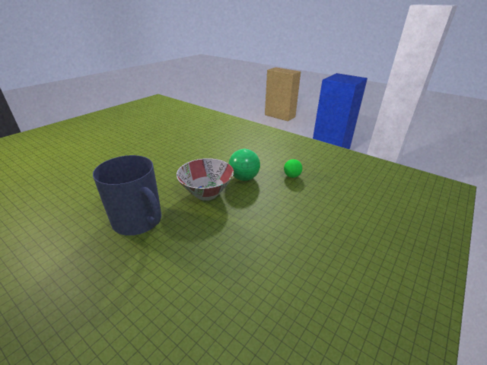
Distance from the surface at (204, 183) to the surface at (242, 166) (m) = 0.087
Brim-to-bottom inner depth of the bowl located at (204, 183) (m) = 0.046
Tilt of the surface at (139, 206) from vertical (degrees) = 1
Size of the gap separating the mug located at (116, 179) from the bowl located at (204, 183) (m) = 0.041
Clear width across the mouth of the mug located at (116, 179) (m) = 0.086
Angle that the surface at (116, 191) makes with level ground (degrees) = 90
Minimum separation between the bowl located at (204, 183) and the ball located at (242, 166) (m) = 0.010
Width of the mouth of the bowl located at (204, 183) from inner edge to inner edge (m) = 0.103
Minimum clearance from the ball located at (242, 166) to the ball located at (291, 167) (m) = 0.053
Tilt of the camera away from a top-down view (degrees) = 56
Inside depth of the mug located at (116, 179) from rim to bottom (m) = 0.097
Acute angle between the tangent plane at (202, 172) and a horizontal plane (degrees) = 57
